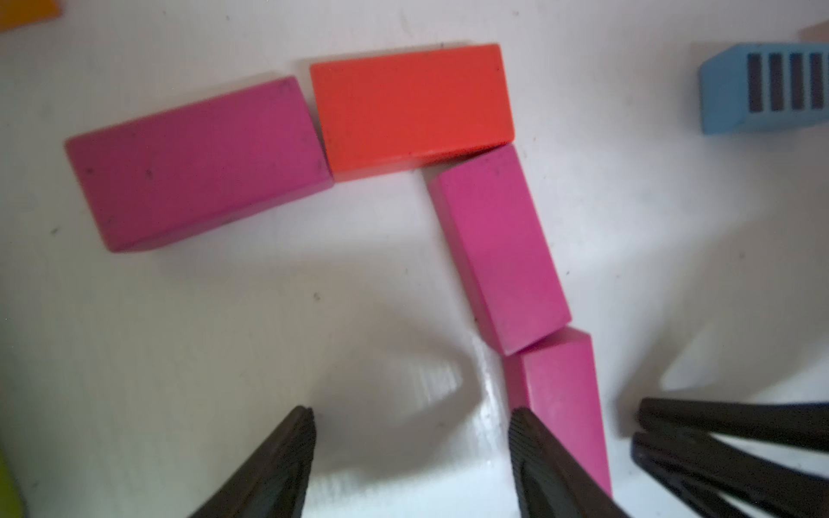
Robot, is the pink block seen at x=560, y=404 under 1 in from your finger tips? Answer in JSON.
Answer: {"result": false}
